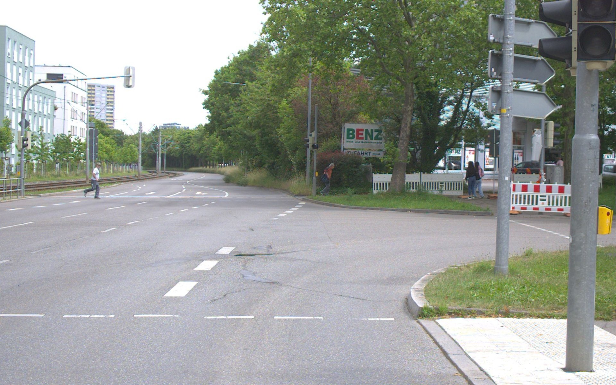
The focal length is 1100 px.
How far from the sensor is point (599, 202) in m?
37.8

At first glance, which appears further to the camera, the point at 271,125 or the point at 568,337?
the point at 271,125

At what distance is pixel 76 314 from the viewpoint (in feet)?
37.1

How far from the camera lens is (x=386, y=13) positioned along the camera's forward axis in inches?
1671

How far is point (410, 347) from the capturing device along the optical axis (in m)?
9.55

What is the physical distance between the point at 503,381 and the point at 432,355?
1.39 meters

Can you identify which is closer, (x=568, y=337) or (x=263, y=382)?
(x=263, y=382)

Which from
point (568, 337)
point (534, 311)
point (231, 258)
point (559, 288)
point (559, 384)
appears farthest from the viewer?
point (231, 258)

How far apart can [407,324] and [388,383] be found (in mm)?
3021

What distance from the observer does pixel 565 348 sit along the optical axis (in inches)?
367

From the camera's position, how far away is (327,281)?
14504 mm

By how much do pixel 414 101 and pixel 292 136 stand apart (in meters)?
17.1

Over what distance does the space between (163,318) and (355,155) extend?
43266 millimetres

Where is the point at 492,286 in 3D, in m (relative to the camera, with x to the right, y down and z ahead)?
(2.14, 1.11, 12.61)

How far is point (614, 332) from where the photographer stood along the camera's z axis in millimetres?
10368

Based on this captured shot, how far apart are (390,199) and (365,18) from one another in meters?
7.30

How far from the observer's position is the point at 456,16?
1585 inches

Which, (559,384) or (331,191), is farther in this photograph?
(331,191)

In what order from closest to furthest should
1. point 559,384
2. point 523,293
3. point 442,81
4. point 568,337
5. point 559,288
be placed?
point 559,384, point 568,337, point 523,293, point 559,288, point 442,81

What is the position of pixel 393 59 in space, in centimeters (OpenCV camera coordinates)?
(362, -526, 4520)

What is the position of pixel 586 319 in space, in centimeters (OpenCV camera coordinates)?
(280, 129, 1094)

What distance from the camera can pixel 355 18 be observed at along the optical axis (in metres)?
43.2

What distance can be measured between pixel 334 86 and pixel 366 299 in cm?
4559
